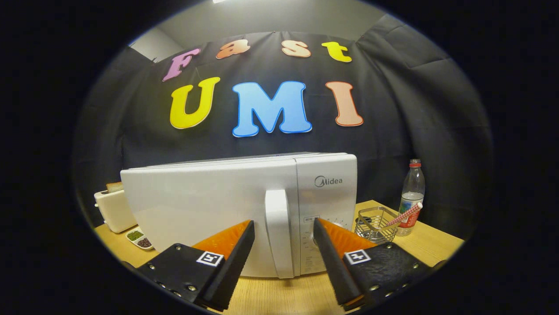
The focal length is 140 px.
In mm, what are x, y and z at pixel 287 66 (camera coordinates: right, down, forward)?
(37, -558, 623)

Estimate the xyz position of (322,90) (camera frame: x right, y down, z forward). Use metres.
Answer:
(0.206, -0.378, 0.618)

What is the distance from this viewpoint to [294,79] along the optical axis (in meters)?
0.62

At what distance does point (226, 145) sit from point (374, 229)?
60.4 centimetres

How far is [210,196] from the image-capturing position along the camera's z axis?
0.14 metres

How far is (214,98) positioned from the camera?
598 mm

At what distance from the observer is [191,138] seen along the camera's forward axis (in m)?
0.58

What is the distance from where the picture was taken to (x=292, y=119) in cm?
60.5

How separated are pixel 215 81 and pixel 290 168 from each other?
74.8 centimetres

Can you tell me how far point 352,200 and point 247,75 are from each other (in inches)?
29.49

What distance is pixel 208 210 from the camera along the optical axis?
14.3 cm

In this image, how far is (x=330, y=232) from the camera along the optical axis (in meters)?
0.11

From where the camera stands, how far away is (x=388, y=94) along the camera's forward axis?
0.59m

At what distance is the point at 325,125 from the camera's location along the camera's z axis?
0.61m

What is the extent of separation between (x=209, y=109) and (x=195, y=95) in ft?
0.50

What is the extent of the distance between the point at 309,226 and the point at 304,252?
0.168 ft

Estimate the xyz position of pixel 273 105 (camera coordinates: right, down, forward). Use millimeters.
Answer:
(-26, -263, 605)

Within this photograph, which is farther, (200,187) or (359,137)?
(359,137)

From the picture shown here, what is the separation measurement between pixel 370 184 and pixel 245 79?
84.9cm

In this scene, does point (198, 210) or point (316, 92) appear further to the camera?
point (316, 92)
